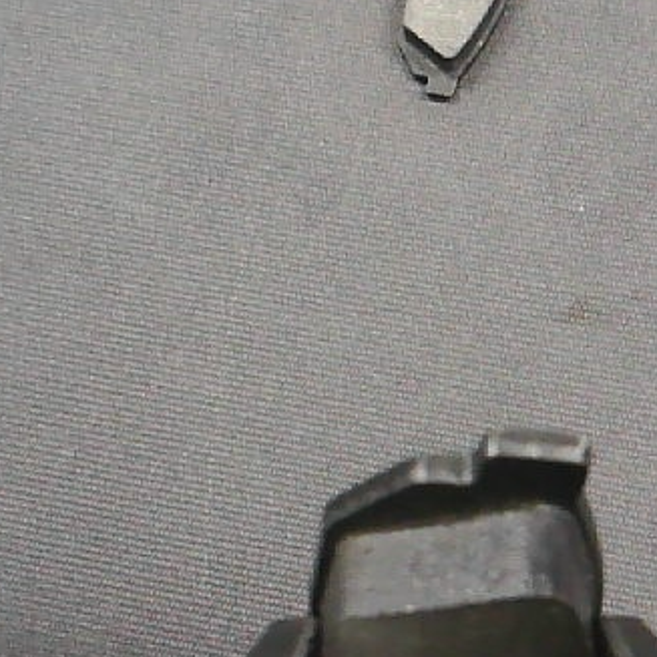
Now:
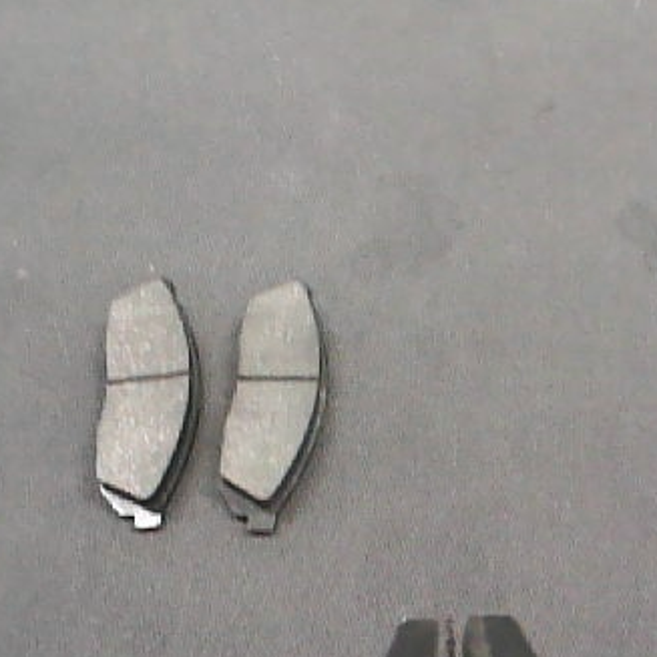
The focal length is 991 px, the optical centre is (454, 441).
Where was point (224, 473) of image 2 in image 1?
[406, 24]
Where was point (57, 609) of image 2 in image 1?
[230, 150]
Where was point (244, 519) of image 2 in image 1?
[423, 80]
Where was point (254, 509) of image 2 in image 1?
[435, 70]
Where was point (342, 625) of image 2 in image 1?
[516, 205]
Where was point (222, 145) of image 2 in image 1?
out of view
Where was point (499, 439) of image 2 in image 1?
out of view
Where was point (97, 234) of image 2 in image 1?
out of view
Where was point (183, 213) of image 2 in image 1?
out of view
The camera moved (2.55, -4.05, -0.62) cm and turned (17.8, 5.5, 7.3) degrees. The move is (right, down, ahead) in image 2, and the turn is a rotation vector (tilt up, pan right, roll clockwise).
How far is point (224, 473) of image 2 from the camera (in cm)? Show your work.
In image 1: (406, 24)
Lens distortion: small
With the camera's turn undone = (406, 24) rotated by (-17.8, -5.5, -7.3) degrees = (286, 365)
Disparity in y = 365 - 473 = -108 px
Pixels from centre = 365 - 441 = -76 px
Depth = (focal length * move down - pixels from centre * move ahead) / disparity = (991 * (-4.05) - (-76) * (-0.62)) / (-108) = (-4013.55 - 47.12) / (-108) = -4060.67 / (-108) = 37.6 cm
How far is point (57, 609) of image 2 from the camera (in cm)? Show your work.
In image 1: (230, 150)
Lens distortion: small
With the camera's turn undone = (230, 150) rotated by (-17.8, -5.5, -7.3) degrees = (122, 498)
Disparity in y = 498 - 609 = -111 px
Pixels from centre = 498 - 441 = 57 px
Depth = (focal length * move down - pixels from centre * move ahead) / disparity = (991 * (-4.05) - 57 * (-0.62)) / (-111) = (-4013.55 - (-35.34)) / (-111) = -3978.21 / (-111) = 35.8 cm
